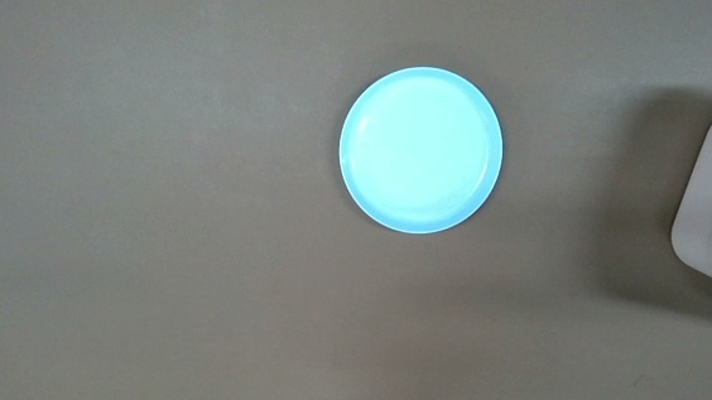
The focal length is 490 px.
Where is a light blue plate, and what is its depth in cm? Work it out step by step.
Pixel: (421, 133)
Opposite edges: (421, 67), (421, 232)
Size in pixels = 232 − 67 = 165 px
Actual size ≈ 18.5 cm
Depth = focal length × actual size ÷ size in pixels = 490 × 18.5 ÷ 165 = 54.9 cm
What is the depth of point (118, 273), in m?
0.620
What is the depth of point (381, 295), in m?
0.619
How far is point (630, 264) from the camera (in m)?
0.602
